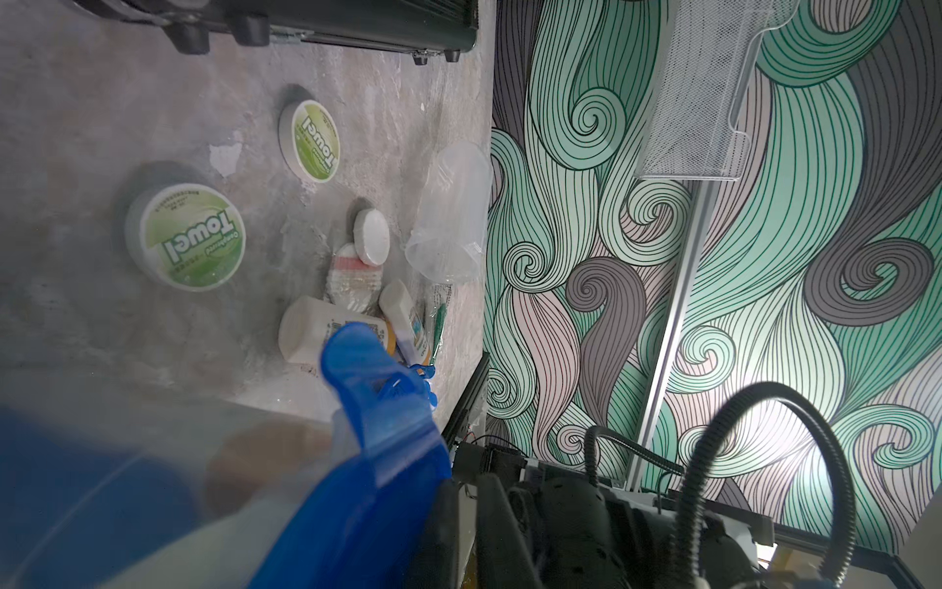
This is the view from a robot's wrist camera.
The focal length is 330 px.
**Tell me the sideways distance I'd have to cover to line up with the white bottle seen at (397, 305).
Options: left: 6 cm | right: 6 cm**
left: 6 cm

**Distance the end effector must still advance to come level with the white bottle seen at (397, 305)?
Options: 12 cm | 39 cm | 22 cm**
22 cm

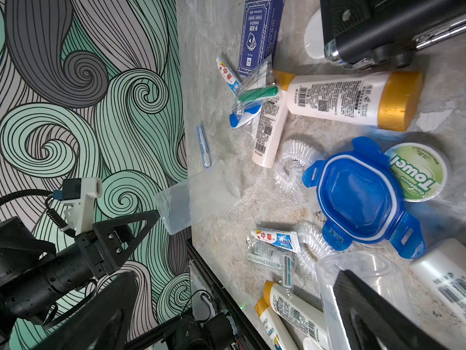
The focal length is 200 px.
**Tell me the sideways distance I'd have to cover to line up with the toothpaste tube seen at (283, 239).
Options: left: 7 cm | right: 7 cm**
right: 7 cm

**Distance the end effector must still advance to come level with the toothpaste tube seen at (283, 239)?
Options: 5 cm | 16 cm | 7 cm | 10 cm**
16 cm

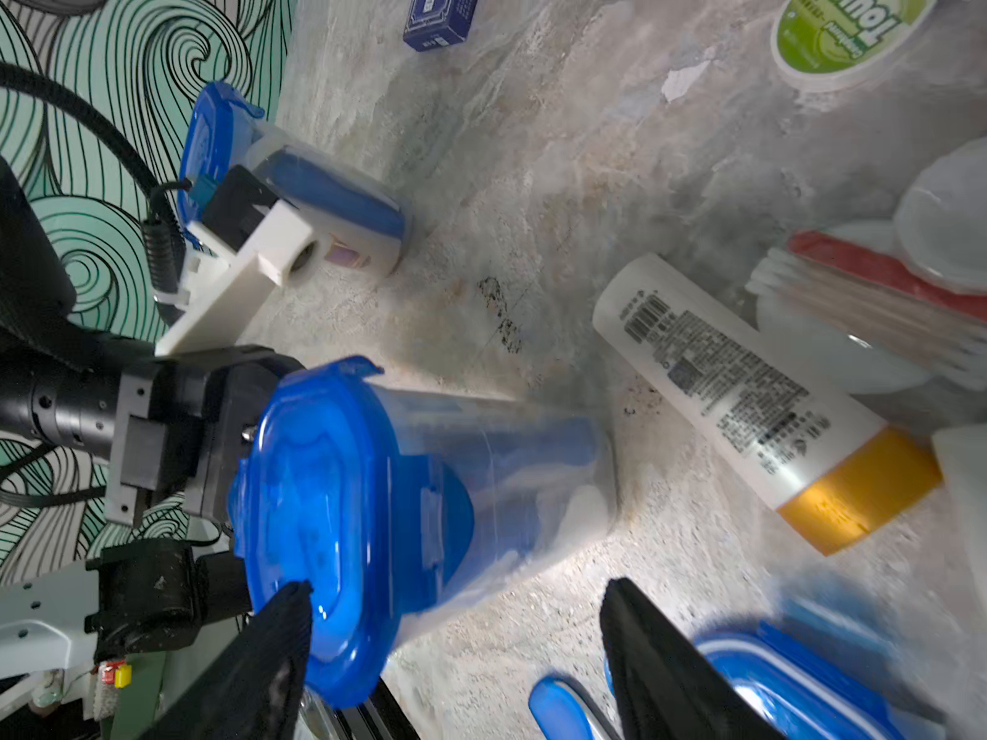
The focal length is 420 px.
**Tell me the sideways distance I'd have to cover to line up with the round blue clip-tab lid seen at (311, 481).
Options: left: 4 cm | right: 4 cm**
left: 4 cm

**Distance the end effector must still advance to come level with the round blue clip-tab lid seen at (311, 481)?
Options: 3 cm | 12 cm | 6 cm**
3 cm

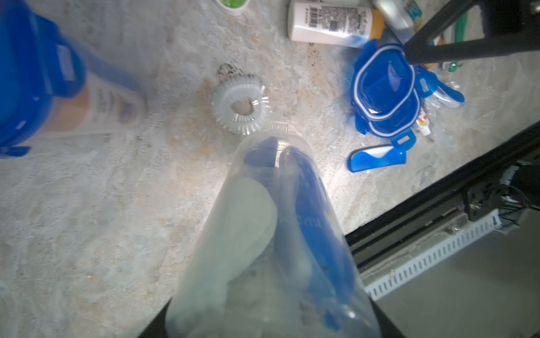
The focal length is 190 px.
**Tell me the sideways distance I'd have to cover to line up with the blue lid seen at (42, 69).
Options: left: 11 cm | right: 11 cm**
left: 11 cm

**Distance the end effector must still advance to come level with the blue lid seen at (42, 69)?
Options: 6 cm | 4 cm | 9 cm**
4 cm

